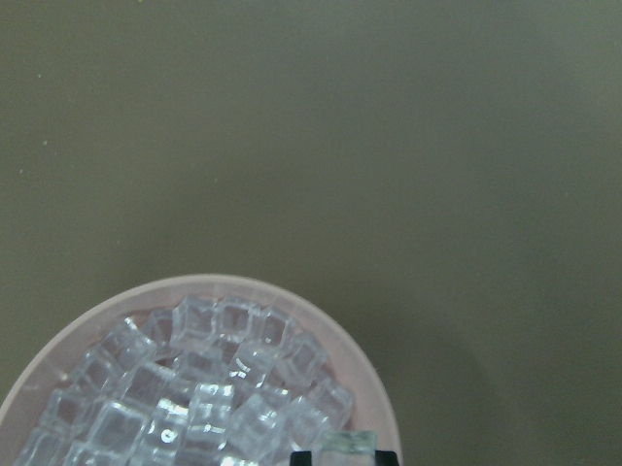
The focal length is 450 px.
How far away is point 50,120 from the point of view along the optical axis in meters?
0.321

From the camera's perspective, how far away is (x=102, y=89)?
0.329 metres

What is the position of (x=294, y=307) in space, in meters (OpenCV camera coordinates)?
(-0.009, 0.037, 0.236)

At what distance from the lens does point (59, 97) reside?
32.4 centimetres

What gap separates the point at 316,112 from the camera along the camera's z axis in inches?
13.70

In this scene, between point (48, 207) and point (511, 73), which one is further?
point (511, 73)

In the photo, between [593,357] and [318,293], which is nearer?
[318,293]

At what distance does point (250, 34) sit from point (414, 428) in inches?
12.61

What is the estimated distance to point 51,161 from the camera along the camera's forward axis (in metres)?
0.318

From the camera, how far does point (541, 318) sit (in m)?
0.350

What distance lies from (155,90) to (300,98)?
108 mm

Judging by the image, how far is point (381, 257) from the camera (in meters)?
0.340

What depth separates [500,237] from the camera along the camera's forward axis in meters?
0.354

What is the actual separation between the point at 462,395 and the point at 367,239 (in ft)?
0.443

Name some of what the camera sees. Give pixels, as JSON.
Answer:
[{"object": "clear cube", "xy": [347, 442]}]

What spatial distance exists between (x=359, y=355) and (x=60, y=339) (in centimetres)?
14.7

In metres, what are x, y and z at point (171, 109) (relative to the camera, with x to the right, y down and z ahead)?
(-0.103, -0.094, 0.334)

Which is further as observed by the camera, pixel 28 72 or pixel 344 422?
pixel 28 72
